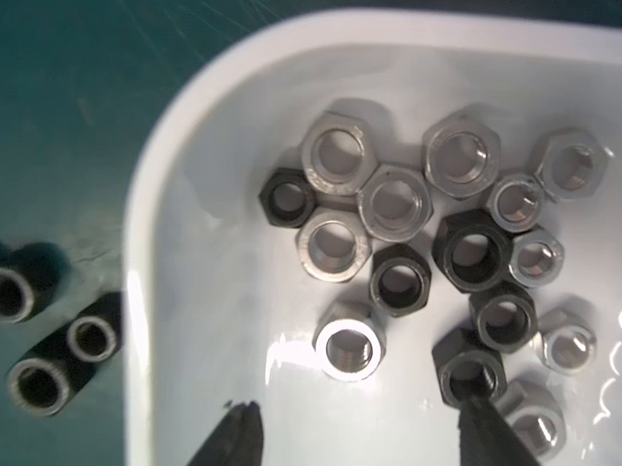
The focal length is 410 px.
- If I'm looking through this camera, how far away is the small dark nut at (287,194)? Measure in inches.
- 5.5 inches.
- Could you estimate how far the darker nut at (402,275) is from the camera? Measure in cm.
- 14.5 centimetres.
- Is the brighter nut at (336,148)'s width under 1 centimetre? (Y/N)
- N.
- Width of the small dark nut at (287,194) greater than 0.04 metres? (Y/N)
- N.
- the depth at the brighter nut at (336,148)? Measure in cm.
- 13.5 centimetres.
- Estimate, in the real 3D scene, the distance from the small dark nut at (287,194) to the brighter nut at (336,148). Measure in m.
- 0.023 metres.
